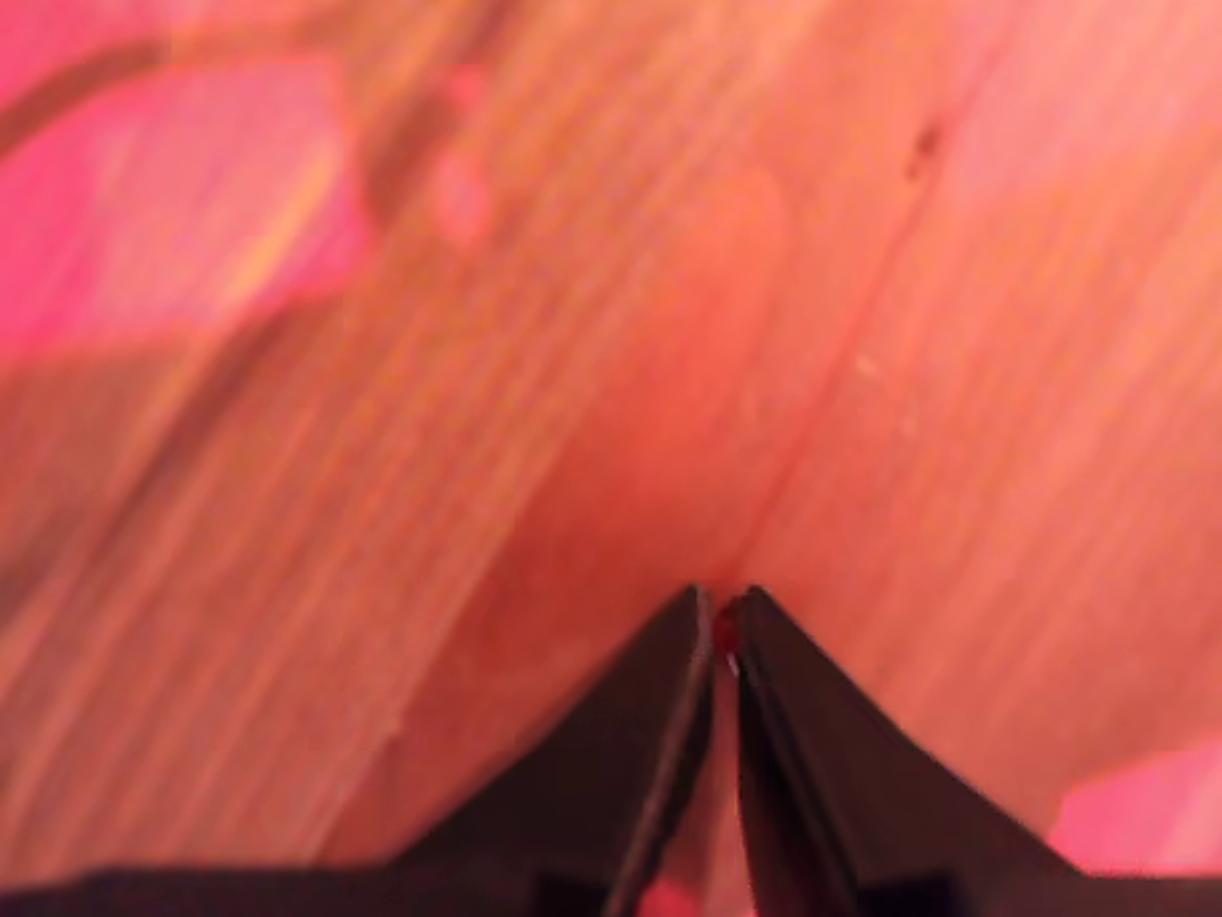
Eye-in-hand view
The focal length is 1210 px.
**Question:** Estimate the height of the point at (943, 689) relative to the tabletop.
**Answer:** Its height is 0.0 inches.

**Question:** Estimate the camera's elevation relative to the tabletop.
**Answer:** The camera is at 5.0 inches.

